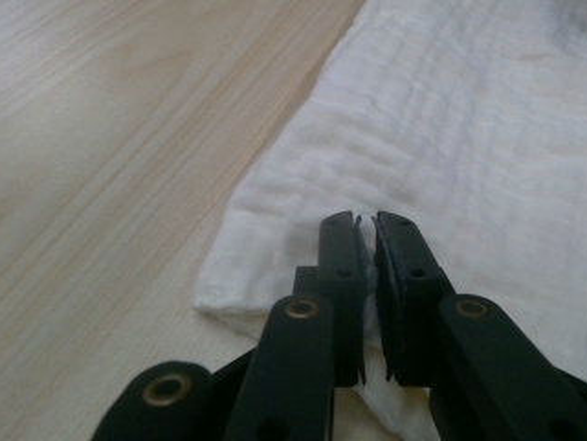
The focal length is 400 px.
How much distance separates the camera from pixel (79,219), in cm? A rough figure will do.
12 cm.
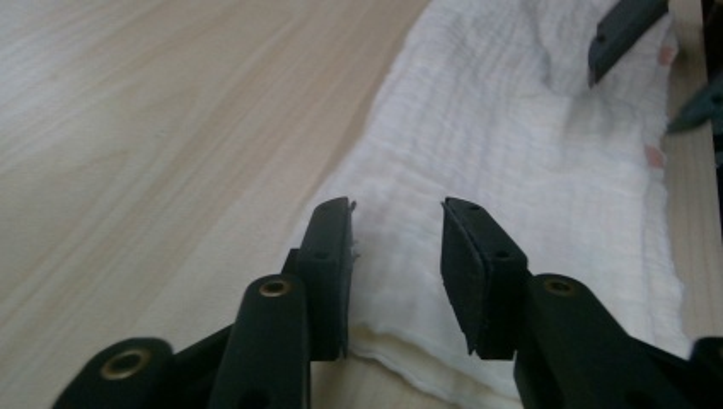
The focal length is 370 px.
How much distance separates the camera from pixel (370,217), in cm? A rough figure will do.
14 cm.
